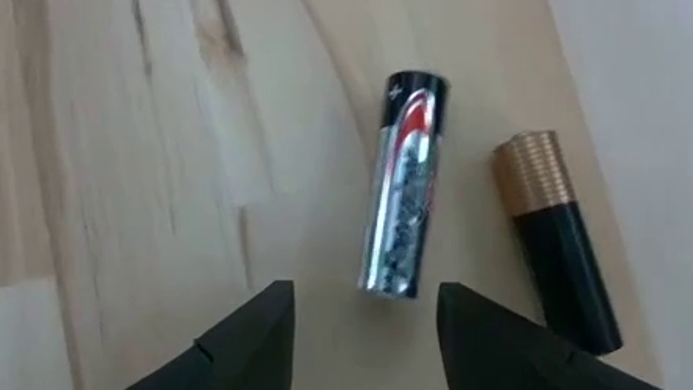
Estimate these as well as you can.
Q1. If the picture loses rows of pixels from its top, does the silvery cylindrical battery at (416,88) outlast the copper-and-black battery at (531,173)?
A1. No.

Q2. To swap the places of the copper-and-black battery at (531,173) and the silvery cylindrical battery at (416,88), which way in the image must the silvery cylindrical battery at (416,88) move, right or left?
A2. Right.

